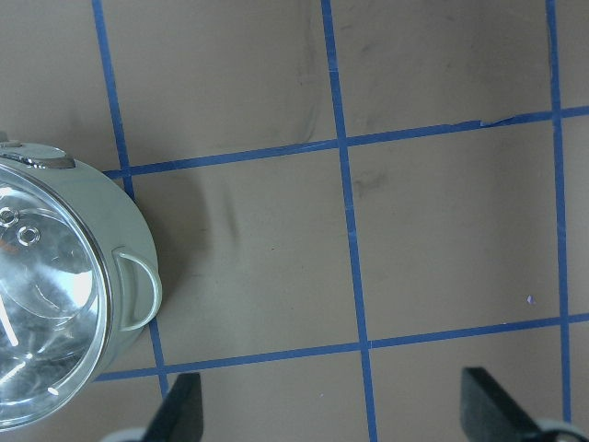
what's the side-to-side gap from the fingers to the pot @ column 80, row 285

Left: 9 in

How far would my fingertips travel in a straight line to get to the lid?

15 in

would 17 in of forward travel leave the gripper short of the pot
Yes or no?

No

